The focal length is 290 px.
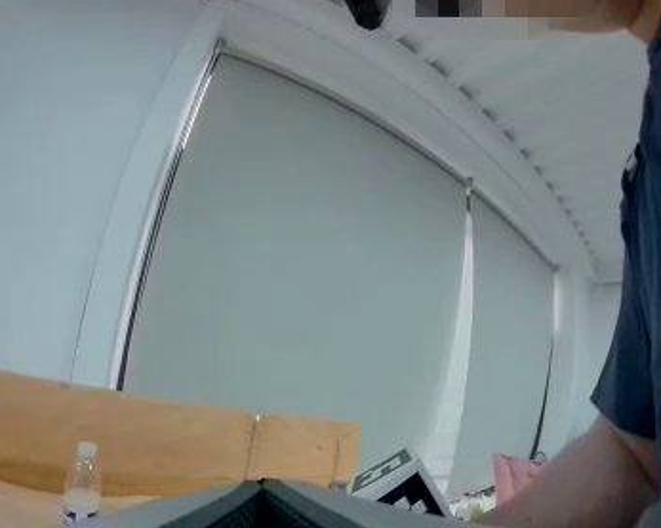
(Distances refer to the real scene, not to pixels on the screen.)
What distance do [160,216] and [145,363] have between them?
543 millimetres

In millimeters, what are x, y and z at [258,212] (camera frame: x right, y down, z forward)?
(-291, -220, 1187)

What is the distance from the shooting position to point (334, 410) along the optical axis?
116.8 cm

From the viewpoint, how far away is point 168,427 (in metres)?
0.588

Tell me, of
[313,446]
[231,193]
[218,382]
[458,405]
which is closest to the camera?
[313,446]

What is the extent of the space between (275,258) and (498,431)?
83.87 inches

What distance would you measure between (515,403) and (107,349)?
9.202 feet

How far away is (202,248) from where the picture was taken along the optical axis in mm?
1019

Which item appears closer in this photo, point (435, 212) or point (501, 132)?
point (435, 212)

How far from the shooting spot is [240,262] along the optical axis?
109.1cm

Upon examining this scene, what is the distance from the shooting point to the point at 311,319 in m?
1.204

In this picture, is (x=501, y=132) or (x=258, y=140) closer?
(x=258, y=140)

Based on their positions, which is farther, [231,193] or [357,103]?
[357,103]

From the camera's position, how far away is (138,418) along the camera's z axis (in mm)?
554

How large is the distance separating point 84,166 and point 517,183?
2.806 meters

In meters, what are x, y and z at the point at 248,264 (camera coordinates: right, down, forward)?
(-0.317, -0.007, 1.106)

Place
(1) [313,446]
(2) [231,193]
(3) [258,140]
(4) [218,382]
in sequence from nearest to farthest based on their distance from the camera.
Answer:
(1) [313,446] < (4) [218,382] < (2) [231,193] < (3) [258,140]

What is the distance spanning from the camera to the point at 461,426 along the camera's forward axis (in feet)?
5.372

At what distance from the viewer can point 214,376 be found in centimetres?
92.1

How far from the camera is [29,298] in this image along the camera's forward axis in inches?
20.28

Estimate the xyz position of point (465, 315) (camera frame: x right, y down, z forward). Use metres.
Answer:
(0.895, 0.303, 1.849)

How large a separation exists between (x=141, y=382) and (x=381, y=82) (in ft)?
6.404

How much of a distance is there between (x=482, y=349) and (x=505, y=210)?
4.105 feet
